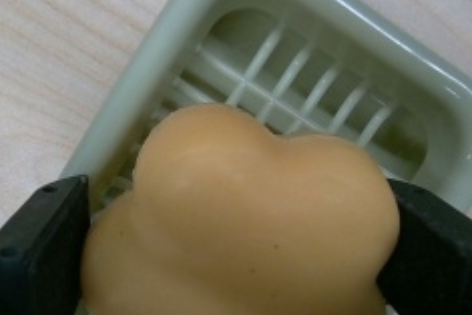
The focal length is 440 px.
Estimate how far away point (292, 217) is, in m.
0.073
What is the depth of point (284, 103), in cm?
11.9
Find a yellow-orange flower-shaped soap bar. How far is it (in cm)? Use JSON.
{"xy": [240, 249], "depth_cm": 7.4}
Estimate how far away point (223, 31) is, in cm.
11.5
